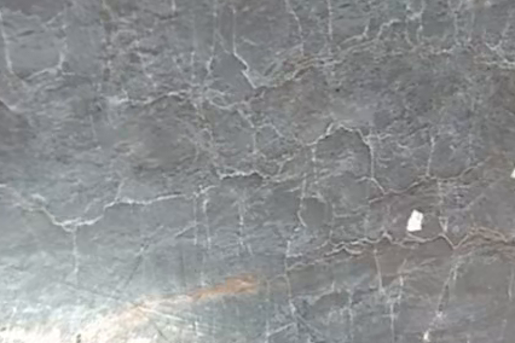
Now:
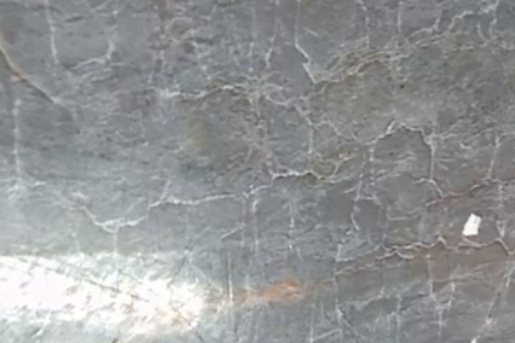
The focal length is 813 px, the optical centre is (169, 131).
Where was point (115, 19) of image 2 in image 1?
[64, 33]
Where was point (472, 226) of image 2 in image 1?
[415, 222]
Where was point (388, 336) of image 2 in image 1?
[342, 329]
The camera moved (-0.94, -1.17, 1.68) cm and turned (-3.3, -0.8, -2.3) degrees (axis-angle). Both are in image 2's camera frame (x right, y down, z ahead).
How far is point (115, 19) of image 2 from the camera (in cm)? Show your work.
In image 1: (64, 33)
Lens distortion: small, but non-square pixels can throw off triangulation
Depth: about 17.8 cm
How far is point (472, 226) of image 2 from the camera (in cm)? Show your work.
In image 1: (415, 222)
Lens distortion: small, but non-square pixels can throw off triangulation
Depth: about 25.0 cm
